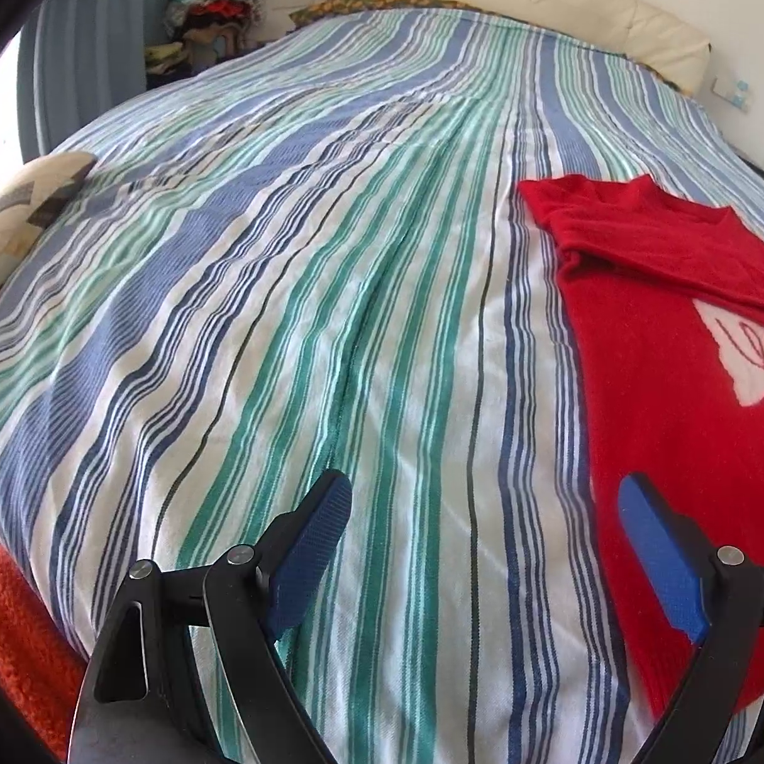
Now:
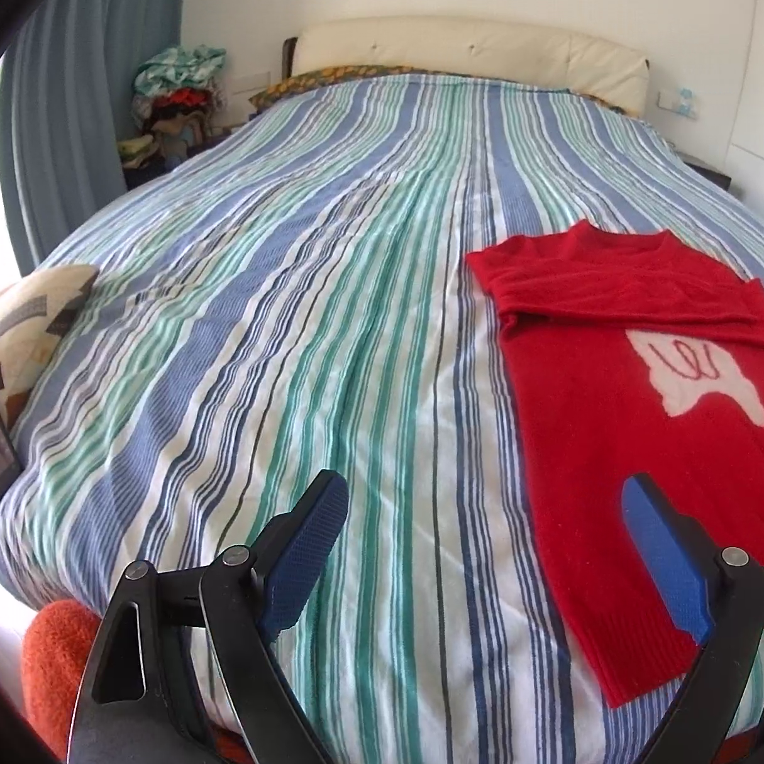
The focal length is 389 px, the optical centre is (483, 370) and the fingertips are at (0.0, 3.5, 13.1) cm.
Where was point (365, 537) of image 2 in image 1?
[373, 517]
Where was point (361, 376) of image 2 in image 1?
[387, 292]
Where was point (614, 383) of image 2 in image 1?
[685, 354]
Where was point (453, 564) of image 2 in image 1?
[494, 566]
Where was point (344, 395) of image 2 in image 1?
[362, 312]
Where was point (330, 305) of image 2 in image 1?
[355, 207]
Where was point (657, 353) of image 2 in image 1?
[725, 331]
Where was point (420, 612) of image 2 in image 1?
[447, 633]
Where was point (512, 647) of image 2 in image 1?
[565, 686]
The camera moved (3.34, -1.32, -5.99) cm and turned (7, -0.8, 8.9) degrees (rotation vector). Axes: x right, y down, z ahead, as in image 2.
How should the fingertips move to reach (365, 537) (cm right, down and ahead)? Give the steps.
Same point in image 1: (373, 517)
Lens distortion: too large to triangulate
Depth ~ 18.6 cm
Right of the camera ~ -6.2 cm
Down from the camera ~ 8.9 cm
From the fingertips = (right, down, depth) - fingertips = (-6.2, 8.9, 18.6) - (0.0, 3.5, 13.1) = (-6.2, 5.4, 5.5) cm
Between the fingers? no
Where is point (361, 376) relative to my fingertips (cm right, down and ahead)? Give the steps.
Same point in image 1: (387, 292)
Lens distortion: small
Without the rotation = (387, 292) rotated by (-7, 0.8, -8.9) degrees = (387, 355)
Parallax in x = 387 - 361 = 26 px
Pixels from centre = 387 - 483 = -96 px
Depth = (focal length * move right - pixels from centre * move ahead) / parallax = (389 * 3.34 - (-96) * (-5.99)) / 26 = (1299.26 - 575.04) / 26 = 724.22 / 26 = 27.9 cm
Right of the camera ~ -9.0 cm
Down from the camera ~ 0.5 cm
From the fingertips = (right, down, depth) - fingertips = (-9.0, 0.5, 27.9) - (0.0, 3.5, 13.1) = (-9.0, -3.0, 14.8) cm
Between the fingers? no
